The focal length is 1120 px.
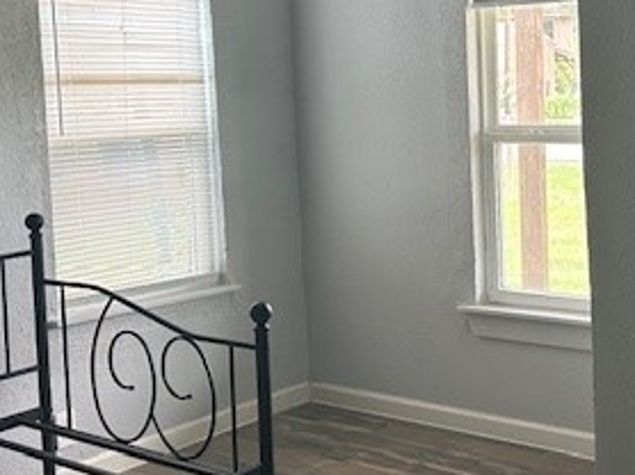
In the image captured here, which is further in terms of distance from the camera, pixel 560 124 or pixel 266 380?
pixel 560 124

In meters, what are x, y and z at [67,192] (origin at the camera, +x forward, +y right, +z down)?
(4.04, -0.88, -0.16)

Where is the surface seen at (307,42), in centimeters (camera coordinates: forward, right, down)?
(476, -4, -84)

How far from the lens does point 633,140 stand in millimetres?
3060

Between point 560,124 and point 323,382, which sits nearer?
point 560,124

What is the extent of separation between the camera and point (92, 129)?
4.11 meters

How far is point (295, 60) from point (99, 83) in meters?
1.01

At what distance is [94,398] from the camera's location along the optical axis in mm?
3795

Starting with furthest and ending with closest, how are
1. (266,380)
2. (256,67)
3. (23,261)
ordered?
1. (256,67)
2. (23,261)
3. (266,380)

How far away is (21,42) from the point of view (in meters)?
3.83

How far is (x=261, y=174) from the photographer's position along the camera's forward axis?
15.6ft

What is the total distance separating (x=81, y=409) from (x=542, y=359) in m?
1.70

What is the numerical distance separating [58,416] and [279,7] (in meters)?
1.90

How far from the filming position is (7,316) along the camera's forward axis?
3828 millimetres

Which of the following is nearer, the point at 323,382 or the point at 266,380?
the point at 266,380

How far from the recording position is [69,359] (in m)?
4.07

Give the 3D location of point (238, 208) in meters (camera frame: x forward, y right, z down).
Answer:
(4.66, -0.32, -0.12)

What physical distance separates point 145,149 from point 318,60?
35.0 inches

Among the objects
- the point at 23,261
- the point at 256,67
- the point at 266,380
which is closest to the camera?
the point at 266,380

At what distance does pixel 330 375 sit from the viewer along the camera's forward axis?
4922 millimetres

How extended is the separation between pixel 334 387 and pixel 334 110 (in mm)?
1198

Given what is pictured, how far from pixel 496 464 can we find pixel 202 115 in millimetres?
1780

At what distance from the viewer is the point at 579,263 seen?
4.12m
